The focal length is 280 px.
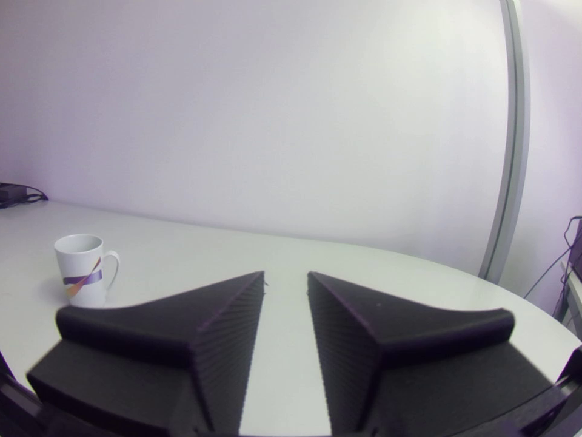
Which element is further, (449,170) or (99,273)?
(449,170)

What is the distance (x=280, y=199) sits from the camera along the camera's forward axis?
2.582 ft

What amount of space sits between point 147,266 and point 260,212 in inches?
14.89

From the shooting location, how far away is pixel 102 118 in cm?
72.8

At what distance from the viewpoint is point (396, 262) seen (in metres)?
0.676

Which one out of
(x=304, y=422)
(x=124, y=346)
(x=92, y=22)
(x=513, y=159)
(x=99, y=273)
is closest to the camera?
(x=124, y=346)

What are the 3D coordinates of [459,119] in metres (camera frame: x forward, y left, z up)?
(0.704, -0.521, 0.298)

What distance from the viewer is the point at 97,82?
0.693 m

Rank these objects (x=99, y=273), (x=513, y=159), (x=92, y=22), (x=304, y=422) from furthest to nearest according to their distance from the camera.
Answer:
(x=92, y=22)
(x=513, y=159)
(x=99, y=273)
(x=304, y=422)

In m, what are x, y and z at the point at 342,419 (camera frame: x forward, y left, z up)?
(0.079, -0.018, -0.072)

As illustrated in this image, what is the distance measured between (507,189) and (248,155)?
2.310 feet

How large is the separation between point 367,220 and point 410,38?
574 millimetres

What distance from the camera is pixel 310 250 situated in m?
0.714

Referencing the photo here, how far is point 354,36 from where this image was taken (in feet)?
2.139

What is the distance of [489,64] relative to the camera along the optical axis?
643 millimetres

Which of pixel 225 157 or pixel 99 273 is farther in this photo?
pixel 225 157

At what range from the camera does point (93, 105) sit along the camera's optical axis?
71.5 centimetres

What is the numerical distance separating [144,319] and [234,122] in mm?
740

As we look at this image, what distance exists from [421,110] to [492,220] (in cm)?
46.9

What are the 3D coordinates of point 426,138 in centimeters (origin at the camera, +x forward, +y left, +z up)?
(72.6, -40.0, 23.1)

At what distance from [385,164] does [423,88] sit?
0.262 meters

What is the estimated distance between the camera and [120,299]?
0.371 m

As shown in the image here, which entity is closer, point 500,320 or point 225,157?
point 500,320
